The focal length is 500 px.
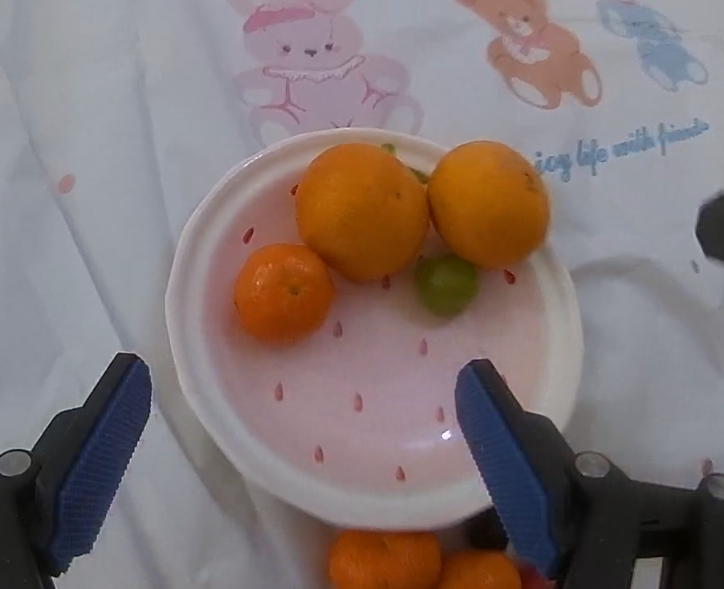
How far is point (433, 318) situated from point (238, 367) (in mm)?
98

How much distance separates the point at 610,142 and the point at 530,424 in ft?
0.946

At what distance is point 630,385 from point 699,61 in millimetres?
353

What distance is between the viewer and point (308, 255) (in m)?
0.206

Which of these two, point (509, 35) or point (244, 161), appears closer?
point (244, 161)

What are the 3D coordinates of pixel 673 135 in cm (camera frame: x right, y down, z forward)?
(25.2, -11.5, 32.1)

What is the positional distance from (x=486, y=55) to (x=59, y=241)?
288 mm

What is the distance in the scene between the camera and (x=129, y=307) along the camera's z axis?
0.661 ft

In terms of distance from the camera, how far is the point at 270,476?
17.7cm

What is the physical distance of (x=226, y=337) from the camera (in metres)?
0.209

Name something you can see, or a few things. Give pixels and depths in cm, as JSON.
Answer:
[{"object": "small mandarin", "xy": [283, 292], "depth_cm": 19.6}, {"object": "small green fruit", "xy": [446, 284], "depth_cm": 23.5}, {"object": "white cloth", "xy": [57, 120], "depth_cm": 21.7}]

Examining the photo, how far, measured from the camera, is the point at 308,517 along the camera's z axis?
0.635 ft

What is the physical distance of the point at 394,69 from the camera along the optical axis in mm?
286

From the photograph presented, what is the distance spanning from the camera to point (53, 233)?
199 millimetres

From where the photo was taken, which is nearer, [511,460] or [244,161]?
[511,460]

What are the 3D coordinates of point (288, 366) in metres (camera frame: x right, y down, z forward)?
(-0.033, 0.033, 0.220)

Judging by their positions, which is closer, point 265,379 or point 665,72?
point 265,379

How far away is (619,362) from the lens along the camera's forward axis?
250 millimetres
